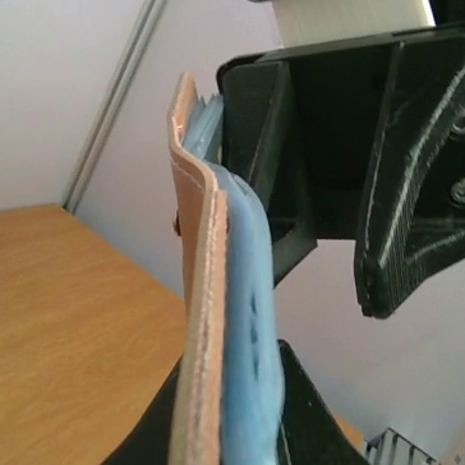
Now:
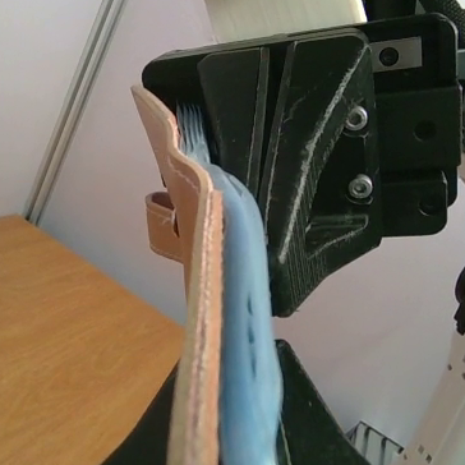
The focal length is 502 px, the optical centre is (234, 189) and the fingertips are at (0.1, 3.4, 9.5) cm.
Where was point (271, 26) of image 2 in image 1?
[337, 31]
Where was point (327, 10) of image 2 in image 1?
[393, 15]
